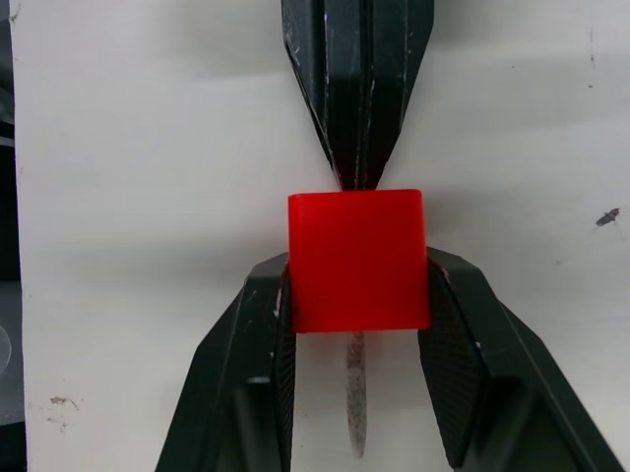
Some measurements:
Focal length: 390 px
By how much does the camera's distance to the spot at x=236, y=16 exceed its distance to the spot at x=493, y=311? Roughly is fine. Write numbers in words.
Answer:
two inches
Distance of the spot at x=236, y=16 relative to the spot at x=462, y=427? Roughly is fine. Write numbers in words.
Answer:
five inches
Farther one, the spot at x=462, y=427 or the spot at x=46, y=260?
Answer:
the spot at x=46, y=260
Is the spot at x=159, y=275 more remote from the camera than the spot at x=344, y=297?
Answer:
yes
Give me the depth of the spot at x=629, y=296. Roughly is fine. Write numbers in words.
Answer:
four inches
Calculate the distance from the spot at x=629, y=296 to the spot at x=159, y=275. Roughly is fine. Write numbers in words.
Answer:
five inches
Could you work out the distance between the spot at x=46, y=260 and the spot at x=493, y=311? Roughly is fine. Write numbers in words.
Answer:
four inches
